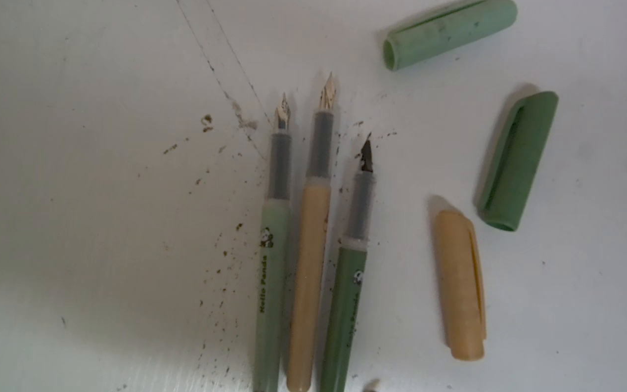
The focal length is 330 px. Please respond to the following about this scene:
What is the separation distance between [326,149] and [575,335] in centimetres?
13.4

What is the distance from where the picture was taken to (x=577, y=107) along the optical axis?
152 mm

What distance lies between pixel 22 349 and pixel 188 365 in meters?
0.068

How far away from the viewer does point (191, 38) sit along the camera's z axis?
0.494 feet

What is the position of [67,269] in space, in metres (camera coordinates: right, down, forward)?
(-0.104, 0.029, 0.138)

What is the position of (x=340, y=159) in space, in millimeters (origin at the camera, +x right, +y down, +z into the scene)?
(12, -15, 147)

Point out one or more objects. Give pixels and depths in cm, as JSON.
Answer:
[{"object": "sage cap", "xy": [449, 32], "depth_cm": 14.3}]

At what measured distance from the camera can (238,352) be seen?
13.6 centimetres

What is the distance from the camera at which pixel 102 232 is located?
140 millimetres

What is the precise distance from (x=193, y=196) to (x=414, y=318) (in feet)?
0.352

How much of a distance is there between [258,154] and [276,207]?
24 millimetres

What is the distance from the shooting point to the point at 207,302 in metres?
0.138

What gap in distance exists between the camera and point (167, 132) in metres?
0.146

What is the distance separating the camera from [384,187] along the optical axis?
0.146m

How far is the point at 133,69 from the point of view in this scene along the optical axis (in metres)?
0.148
